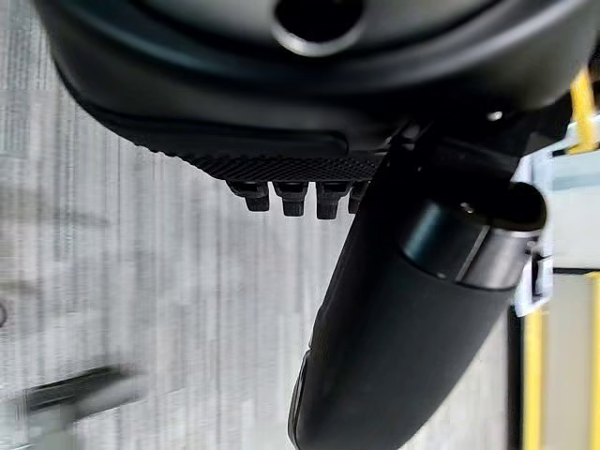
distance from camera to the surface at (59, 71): 50 mm
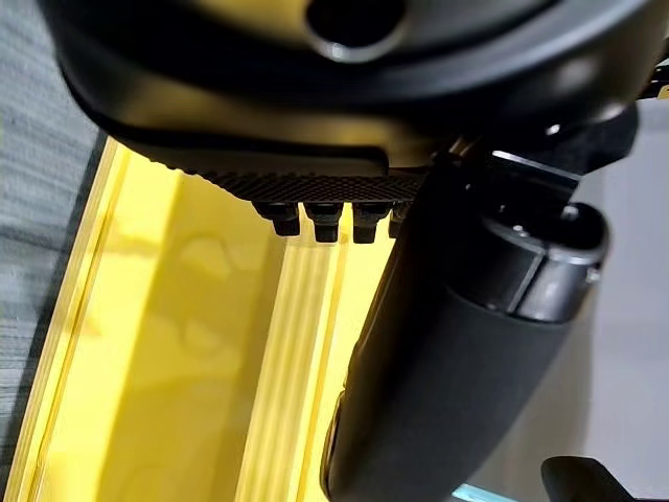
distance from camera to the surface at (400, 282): 70 mm
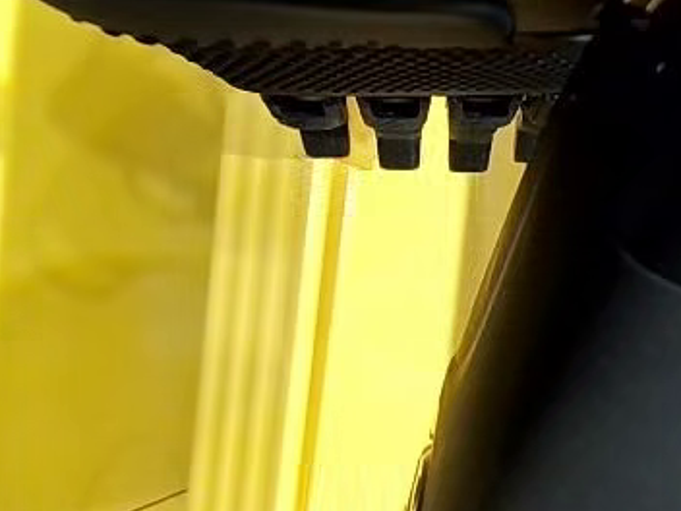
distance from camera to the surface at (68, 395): 602 mm
